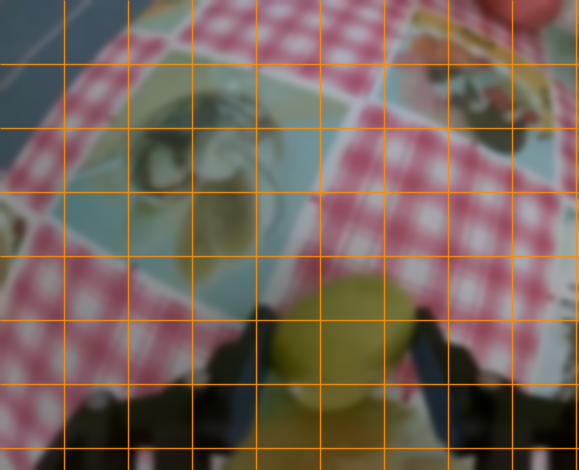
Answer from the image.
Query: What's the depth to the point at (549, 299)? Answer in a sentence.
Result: The z-distance from the camera to the point at (549, 299) is 13.3 cm.
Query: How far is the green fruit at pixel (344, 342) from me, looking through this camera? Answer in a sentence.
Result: By my estimate, the green fruit at pixel (344, 342) is 9.4 cm from the camera.
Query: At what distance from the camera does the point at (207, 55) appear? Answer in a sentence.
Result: Seen from the camera, the point at (207, 55) lies at a depth of 17.2 cm.
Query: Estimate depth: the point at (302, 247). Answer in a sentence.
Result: The z-distance from the camera to the point at (302, 247) is 14.0 cm.
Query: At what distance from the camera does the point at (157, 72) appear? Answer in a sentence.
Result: The z-distance from the camera to the point at (157, 72) is 16.8 cm.
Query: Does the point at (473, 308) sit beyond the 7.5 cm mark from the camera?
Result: Yes.
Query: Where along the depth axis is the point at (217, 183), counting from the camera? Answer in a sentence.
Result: In this image, the depth of the point at (217, 183) is roughly 14.8 cm.
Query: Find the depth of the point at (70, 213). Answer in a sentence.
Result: The camera's distance to the point at (70, 213) comes out to 14.1 cm.
